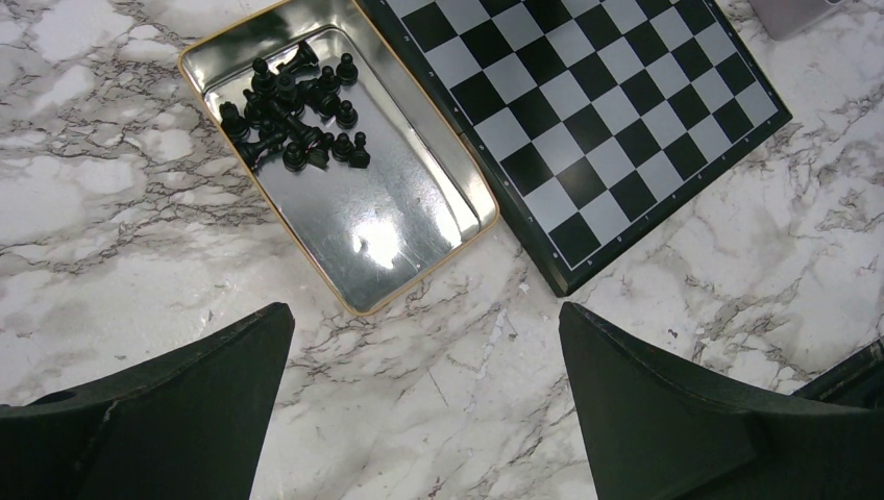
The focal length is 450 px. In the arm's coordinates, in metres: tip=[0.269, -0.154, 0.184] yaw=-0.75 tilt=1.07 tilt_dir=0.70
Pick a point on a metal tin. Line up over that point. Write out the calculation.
Metal tin: pixel (378, 221)
Spot straight below the gripper: (382, 328)
Gap right in the picture ≈ -0.004 m
Gap up in the picture ≈ 0.075 m
Picture right, in the arm's axes = (cos(yaw), sin(yaw)) = (cos(-0.75), sin(-0.75)) = (0.732, -0.682)
Picture up, in the arm's axes = (-sin(yaw), cos(yaw)) = (0.682, 0.732)
Move = gap right · picture right + gap up · picture up = -0.004 · (0.732, -0.682) + 0.075 · (0.682, 0.732) = (0.048, 0.058) m
Target = tip + move = (0.269, -0.154) + (0.048, 0.058) = (0.317, -0.096) m
Length of the move = √(0.048² + 0.058²) = 0.075 m
Lined up before moving (within 0.02 m)? 0.075 ≥ 0.02, so no
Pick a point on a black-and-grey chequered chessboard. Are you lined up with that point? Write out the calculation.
Black-and-grey chequered chessboard: pixel (606, 98)
Spot straight below the gripper: (382, 328)
Gap right in the picture ≈ 0.171 m
Gap up in the picture ≈ 0.181 m
Picture right, in the arm's axes = (cos(yaw), sin(yaw)) = (cos(-0.75), sin(-0.75)) = (0.732, -0.682)
Picture up, in the arm's axes = (-sin(yaw), cos(yaw)) = (0.682, 0.732)
Move = gap right · picture right + gap up · picture up = 0.171 · (0.732, -0.682) + 0.181 · (0.682, 0.732) = (0.249, 0.016) m
Target = tip + move = (0.269, -0.154) + (0.249, 0.016) = (0.518, -0.138) m
Length of the move = √(0.249² + 0.016²) = 0.250 m
Lined up (within 0.02 m)? 0.250 ≥ 0.02, so no
